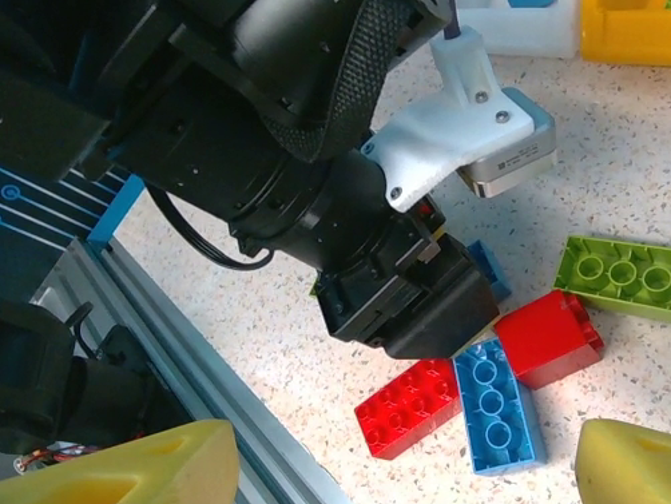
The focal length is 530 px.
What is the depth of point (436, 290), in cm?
23.7
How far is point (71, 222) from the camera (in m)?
0.646
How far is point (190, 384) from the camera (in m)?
0.425
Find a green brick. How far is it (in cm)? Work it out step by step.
Pixel: (640, 280)
Opposite edges: (620, 311), (634, 243)
Span in pixels = √((634 − 620)² + (311 − 243)²) = 69 px
Physical span ≈ 3.5 cm
Depth = focal length × physical span ÷ span in pixels = 530 × 3.5 ÷ 69 = 26.9 cm
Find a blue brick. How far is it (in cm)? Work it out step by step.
Pixel: (504, 432)
Opposite edges: (483, 342), (511, 469)
Span in pixels = √((511 − 483)² + (469 − 342)²) = 130 px
Physical span ≈ 6.4 cm
Depth = focal length × physical span ÷ span in pixels = 530 × 6.4 ÷ 130 = 26.1 cm
